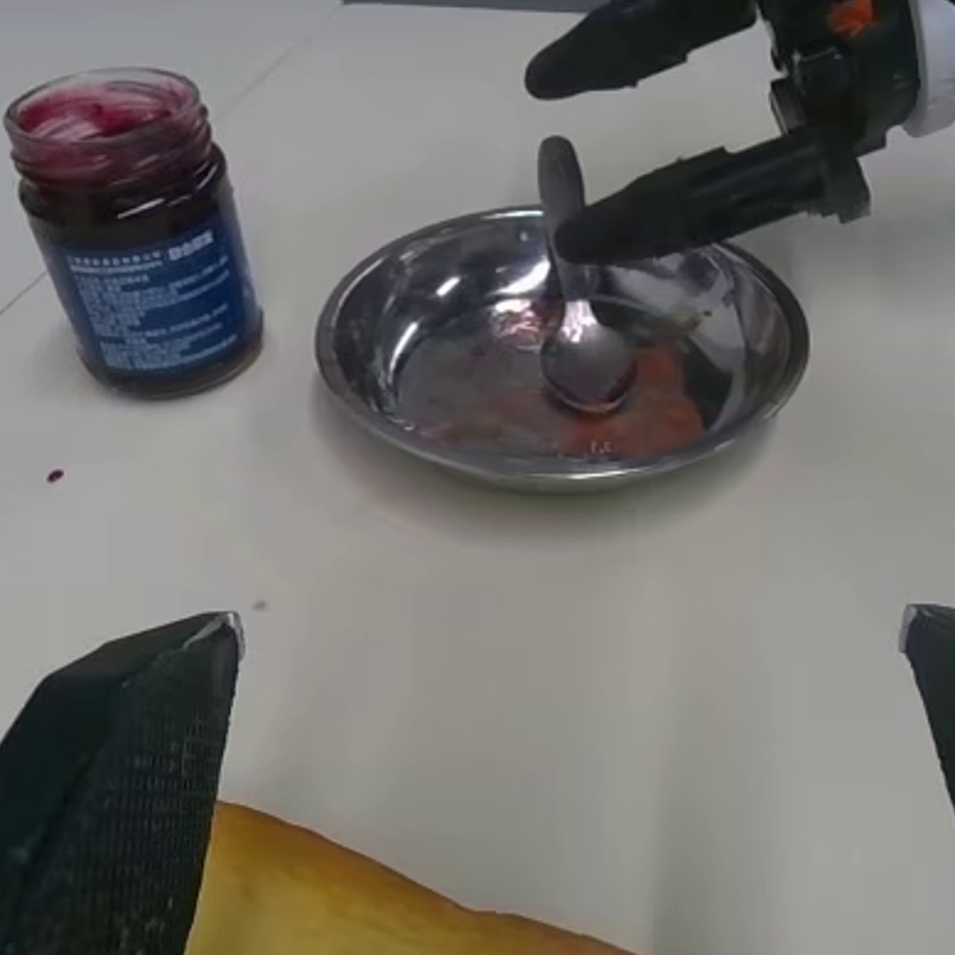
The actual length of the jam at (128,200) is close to 93 mm.
